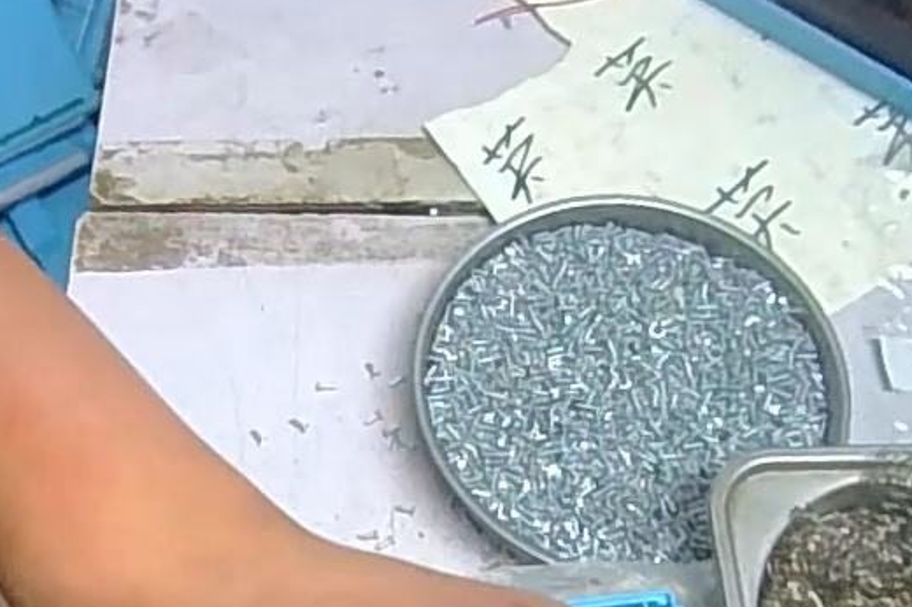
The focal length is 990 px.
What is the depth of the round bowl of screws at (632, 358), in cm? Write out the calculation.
Edges: (412, 380), (850, 380)
Physical size ~ 14.7 cm
Apparent size = 850 - 412 = 438 px
Distance = focal length * physical size / apparent size = 990 * 14.7 / 438 = 33.2 cm
